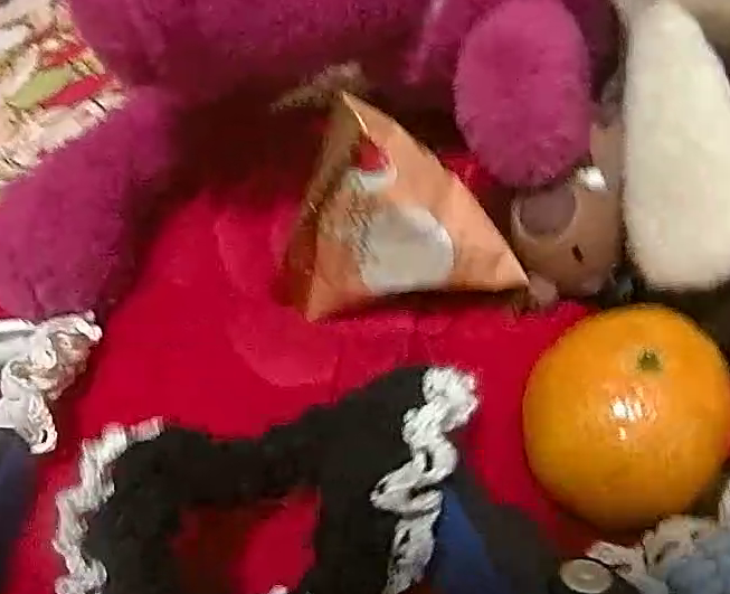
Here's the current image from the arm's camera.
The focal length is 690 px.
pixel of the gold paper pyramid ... (x=385, y=229)
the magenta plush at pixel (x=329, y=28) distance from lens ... 14.6 centimeters
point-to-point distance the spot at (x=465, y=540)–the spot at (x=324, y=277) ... 7.6 centimeters
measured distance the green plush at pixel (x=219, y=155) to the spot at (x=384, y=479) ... Not in this picture
